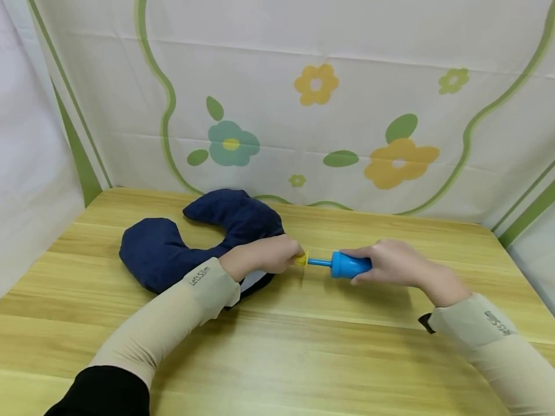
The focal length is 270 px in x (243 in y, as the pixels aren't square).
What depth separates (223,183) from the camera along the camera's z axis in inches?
26.87

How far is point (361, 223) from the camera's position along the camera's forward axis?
2.268ft

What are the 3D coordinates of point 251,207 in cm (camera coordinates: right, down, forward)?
(-5.5, -0.2, 56.3)

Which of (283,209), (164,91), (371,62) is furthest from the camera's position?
(283,209)

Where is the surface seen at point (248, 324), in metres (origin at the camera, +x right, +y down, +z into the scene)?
(-0.049, 0.222, 0.460)

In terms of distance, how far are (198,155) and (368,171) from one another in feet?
1.316

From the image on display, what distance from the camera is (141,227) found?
0.524 m

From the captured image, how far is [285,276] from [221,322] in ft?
0.502

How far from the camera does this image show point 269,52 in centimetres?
47.1

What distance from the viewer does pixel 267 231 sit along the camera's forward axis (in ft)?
1.809

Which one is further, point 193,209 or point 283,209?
point 283,209

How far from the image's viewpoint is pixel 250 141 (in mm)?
599

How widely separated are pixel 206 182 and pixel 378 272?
0.466 metres

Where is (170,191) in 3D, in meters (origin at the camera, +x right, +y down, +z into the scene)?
(-0.287, -0.049, 0.710)

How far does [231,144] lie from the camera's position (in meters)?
0.609

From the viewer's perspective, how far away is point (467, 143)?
572mm

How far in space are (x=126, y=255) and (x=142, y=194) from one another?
0.267 m

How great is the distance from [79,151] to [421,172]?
77.3 centimetres

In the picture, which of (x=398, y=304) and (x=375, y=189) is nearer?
(x=398, y=304)

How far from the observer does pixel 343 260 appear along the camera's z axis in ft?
1.560

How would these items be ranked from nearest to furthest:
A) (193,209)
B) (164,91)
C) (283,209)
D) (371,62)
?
(371,62) → (164,91) → (193,209) → (283,209)

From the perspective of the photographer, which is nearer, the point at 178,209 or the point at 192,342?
the point at 192,342

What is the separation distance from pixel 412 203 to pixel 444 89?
293mm
